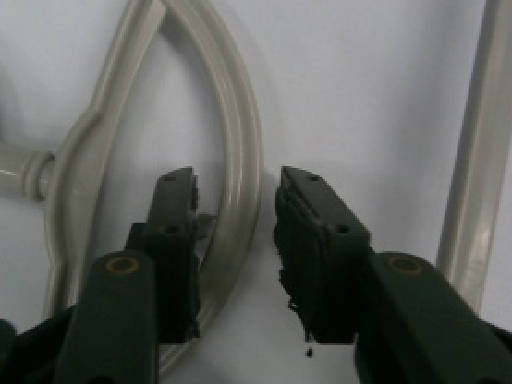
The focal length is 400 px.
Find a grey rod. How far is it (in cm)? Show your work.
Location: (485, 139)
Edges: (463, 125), (510, 134)
Size in the image = sqrt((510 - 463)^2 + (134 - 125)^2) = 48 px
Real size ≈ 1.1 cm
Distance from the camera = focal length * real size / size in the image = 400 * 1.1 / 48 = 9.2 cm
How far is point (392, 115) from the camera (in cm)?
11.7
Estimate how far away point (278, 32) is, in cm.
11.5
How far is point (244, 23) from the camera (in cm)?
11.4
